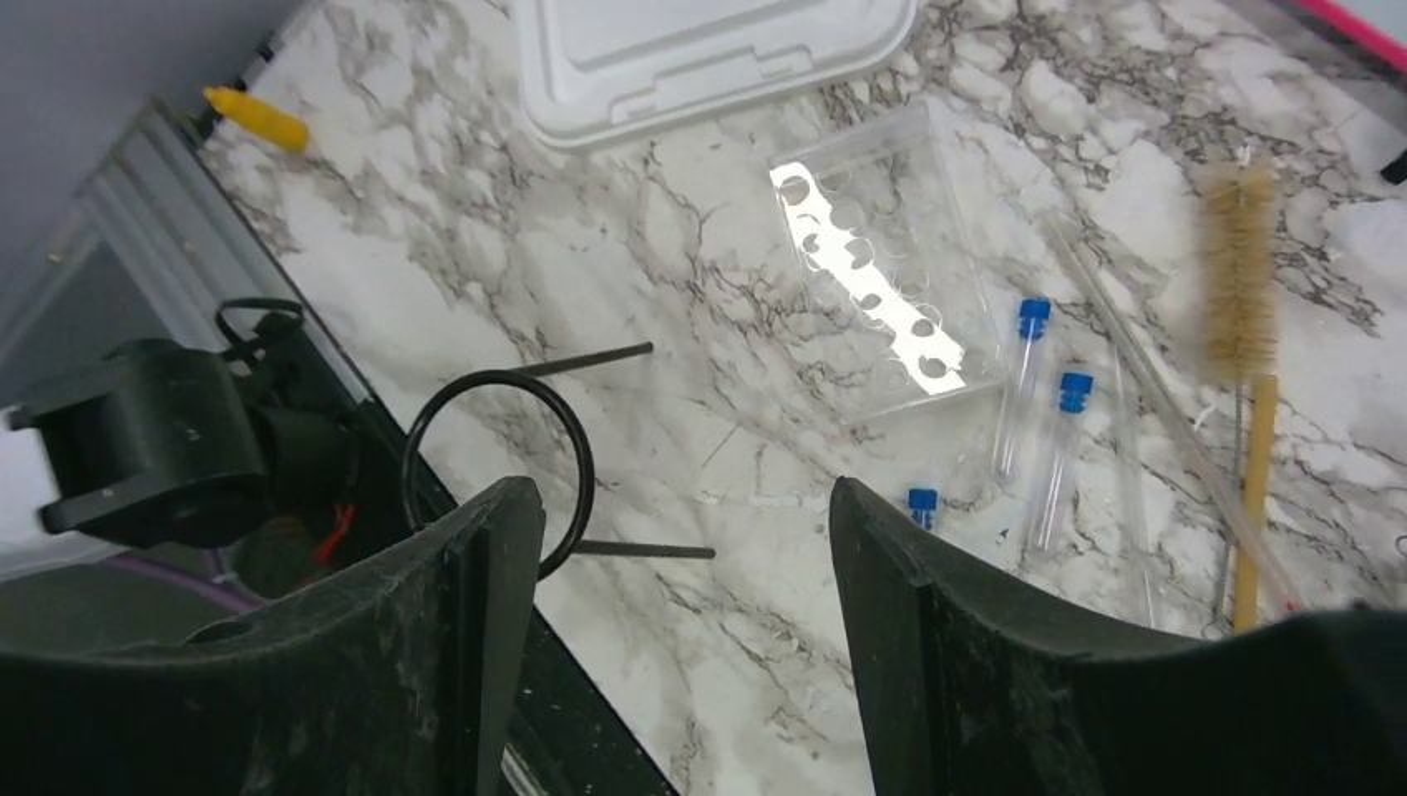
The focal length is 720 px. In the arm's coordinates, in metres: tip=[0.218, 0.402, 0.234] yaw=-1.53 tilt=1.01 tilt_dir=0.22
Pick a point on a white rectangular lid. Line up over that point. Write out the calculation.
White rectangular lid: at (632, 65)
Where the gripper would land: (818, 489)
Offset right in the picture ≈ -0.090 m
Offset up in the picture ≈ 0.225 m
Picture right, in the arm's axes = (cos(yaw), sin(yaw)) = (cos(-1.53), sin(-1.53)) = (0.041, -0.999)
Picture up, in the arm's axes = (-sin(yaw), cos(yaw)) = (0.999, 0.041)
Move = offset right × picture right + offset up × picture up = -0.090 × (0.041, -0.999) + 0.225 × (0.999, 0.041) = (0.221, 0.099) m
New position = tip + move = (0.218, 0.402) + (0.221, 0.099) = (0.439, 0.501) m
Distance to move = √(0.221² + 0.099²) = 0.242 m
Lined up before moving (within 0.02 m)? 0.242 ≥ 0.02, so no
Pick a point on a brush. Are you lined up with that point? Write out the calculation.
Brush: at (1238, 194)
Where the gripper would land: (818, 489)
Offset right in the picture ≈ 0.180 m
Offset up in the picture ≈ 0.119 m
Picture right, in the arm's axes = (cos(yaw), sin(yaw)) = (cos(-1.53), sin(-1.53)) = (0.041, -0.999)
Picture up, in the arm's axes = (-sin(yaw), cos(yaw)) = (0.999, 0.041)
Move = offset right × picture right + offset up × picture up = 0.180 × (0.041, -0.999) + 0.119 × (0.999, 0.041) = (0.126, -0.175) m
New position = tip + move = (0.218, 0.402) + (0.126, -0.175) = (0.344, 0.227) m
Distance to move = √(0.126² + (-0.175)²) = 0.216 m
Lined up (within 0.02 m)? 0.216 ≥ 0.02, so no
